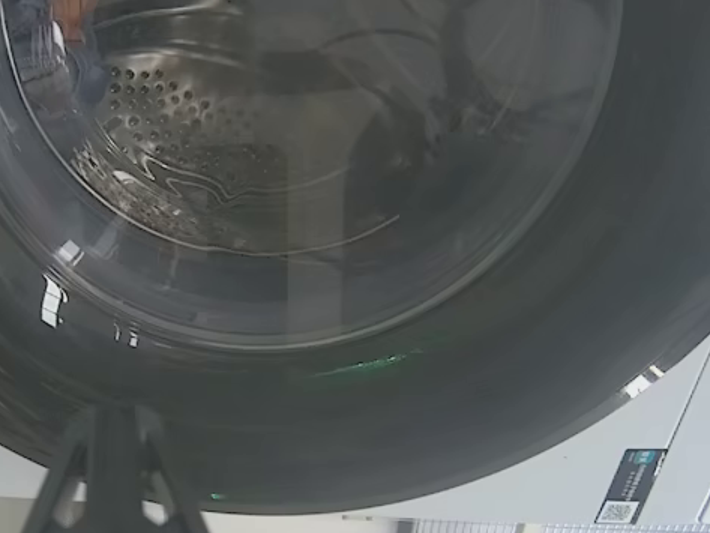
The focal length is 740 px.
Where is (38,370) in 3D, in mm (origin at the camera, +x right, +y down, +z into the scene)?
(-158, 53, 349)

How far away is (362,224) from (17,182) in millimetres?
172

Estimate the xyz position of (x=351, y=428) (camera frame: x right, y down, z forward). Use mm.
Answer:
(-2, 83, 386)

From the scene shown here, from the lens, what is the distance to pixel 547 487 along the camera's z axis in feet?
1.53

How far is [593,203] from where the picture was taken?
340mm

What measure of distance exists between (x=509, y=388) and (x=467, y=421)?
0.03 metres

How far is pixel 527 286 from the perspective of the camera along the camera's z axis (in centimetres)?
36.0

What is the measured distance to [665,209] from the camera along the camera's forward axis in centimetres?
33.0

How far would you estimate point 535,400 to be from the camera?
1.231 ft

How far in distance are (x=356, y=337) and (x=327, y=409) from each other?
4.0cm

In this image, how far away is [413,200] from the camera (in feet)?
1.18

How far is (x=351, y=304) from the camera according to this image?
0.38 metres

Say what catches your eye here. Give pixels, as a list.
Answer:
- perforated steel drum [167,132]

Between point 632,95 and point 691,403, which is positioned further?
point 691,403

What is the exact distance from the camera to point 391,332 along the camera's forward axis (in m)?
0.38
